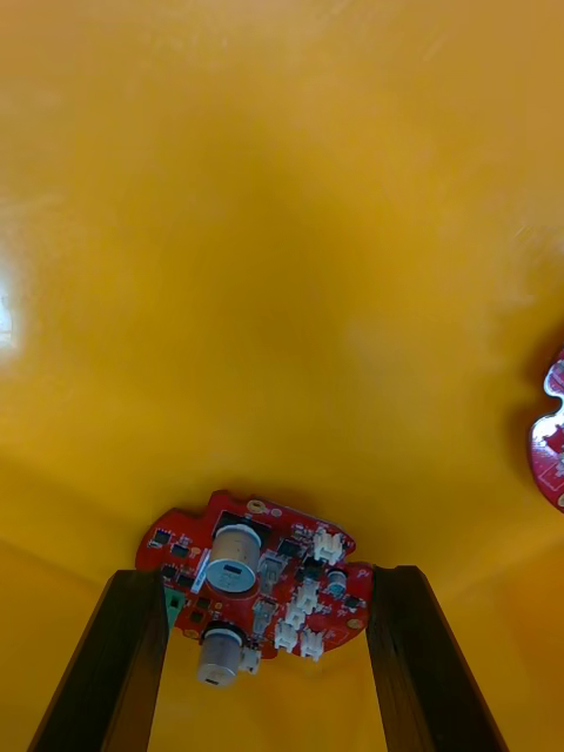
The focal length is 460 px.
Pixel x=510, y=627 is 18 millimetres above the table.
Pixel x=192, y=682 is 19 millimetres above the table.
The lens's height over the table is 111 millimetres.
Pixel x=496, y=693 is 34 millimetres above the table.
